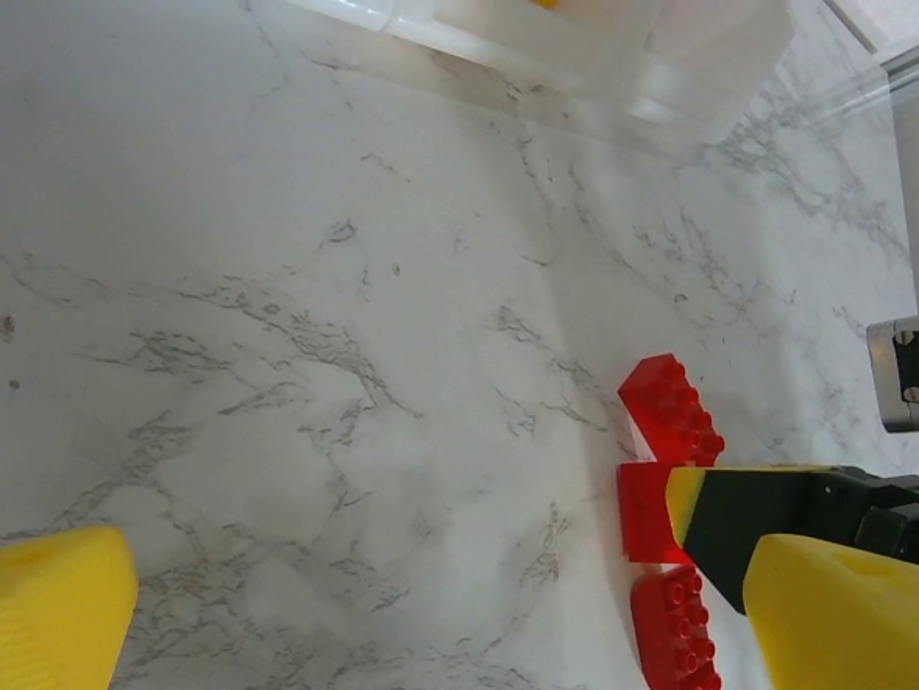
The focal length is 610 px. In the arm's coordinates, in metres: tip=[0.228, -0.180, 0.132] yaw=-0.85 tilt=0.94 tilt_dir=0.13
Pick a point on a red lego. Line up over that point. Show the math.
Red lego: at (676, 647)
Spot straight below the gripper: (204, 531)
Offset right in the picture: about 0.214 m
Offset up in the picture: about -0.055 m
Picture right, in the arm's axes = (cos(yaw), sin(yaw)) = (cos(-0.85), sin(-0.85)) = (0.660, -0.751)
Picture up, in the arm's axes = (-sin(yaw), cos(yaw)) = (0.751, 0.660)
Move = offset right * picture right + offset up * picture up = 0.214 * (0.660, -0.751) + (-0.055) * (0.751, 0.660) = (0.100, -0.197) m
Target = tip + move = (0.228, -0.180) + (0.100, -0.197) = (0.328, -0.377) m
Distance to move = sqrt(0.100^2 + (-0.197)^2) = 0.221 m
Lined up to begin with (within 0.02 m)? 0.221 >= 0.02, so no
